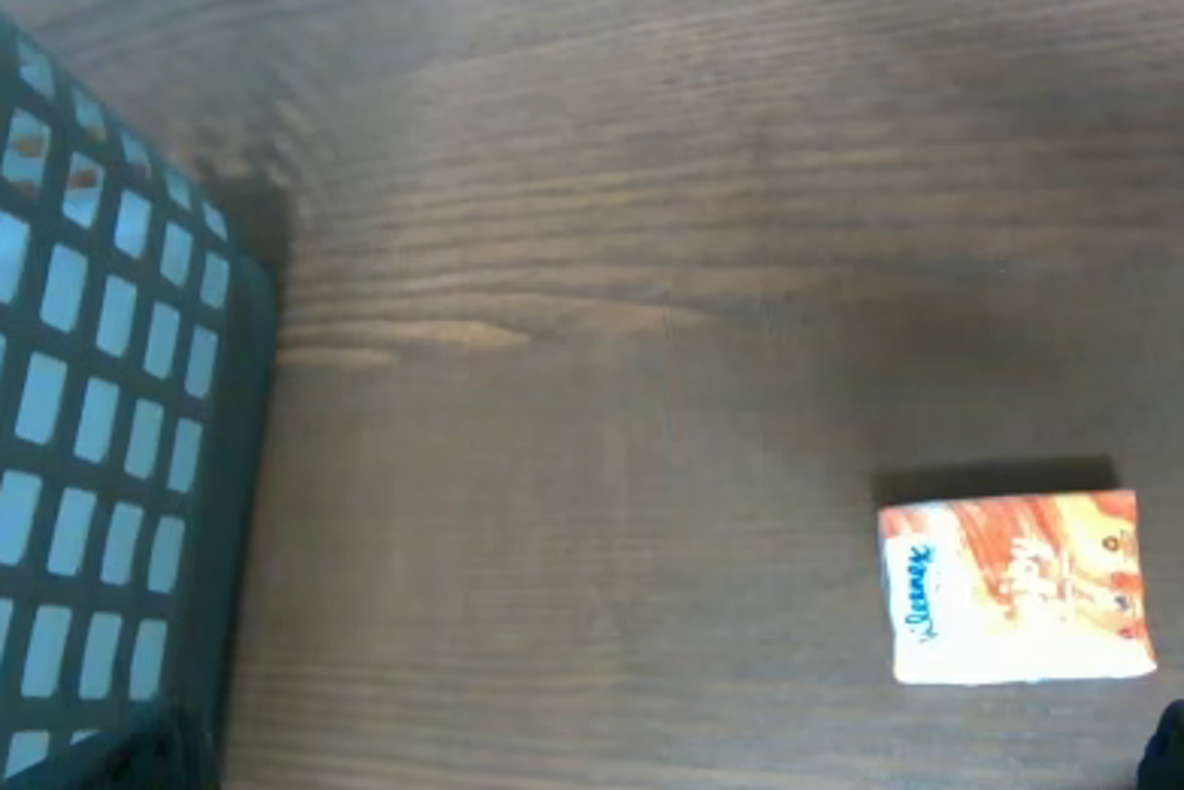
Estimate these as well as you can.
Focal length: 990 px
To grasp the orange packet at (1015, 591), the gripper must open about 7.0 centimetres.
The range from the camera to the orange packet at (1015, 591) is 28.0 centimetres.
